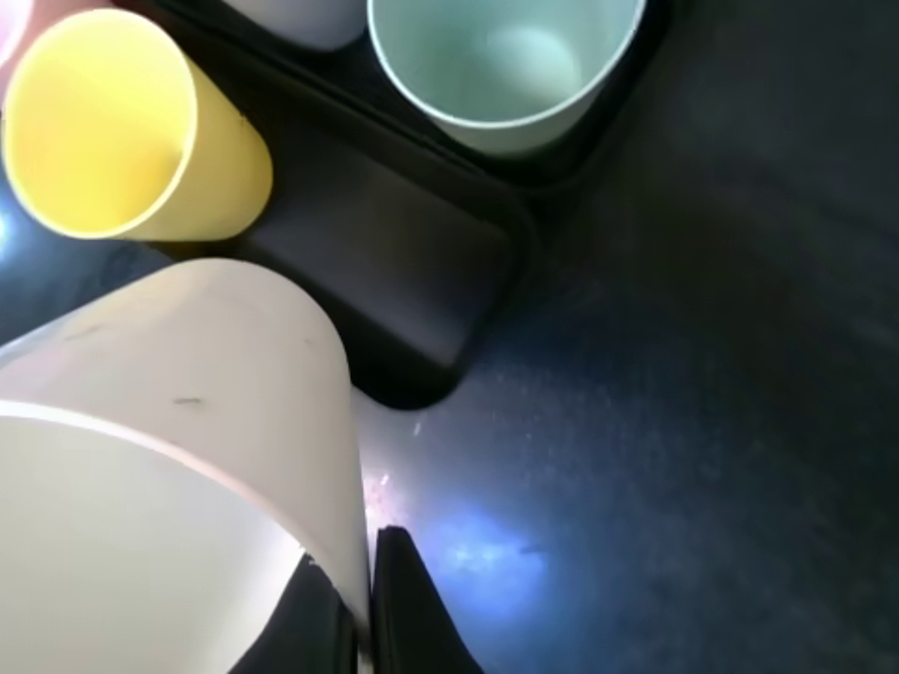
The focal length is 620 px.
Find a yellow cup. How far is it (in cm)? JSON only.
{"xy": [135, 160], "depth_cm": 25.0}
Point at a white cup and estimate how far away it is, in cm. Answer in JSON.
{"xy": [57, 521], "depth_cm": 11.5}
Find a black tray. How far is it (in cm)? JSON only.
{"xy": [339, 73], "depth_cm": 25.8}
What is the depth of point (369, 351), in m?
0.266
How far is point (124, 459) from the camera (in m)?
0.130
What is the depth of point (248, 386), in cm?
8.8
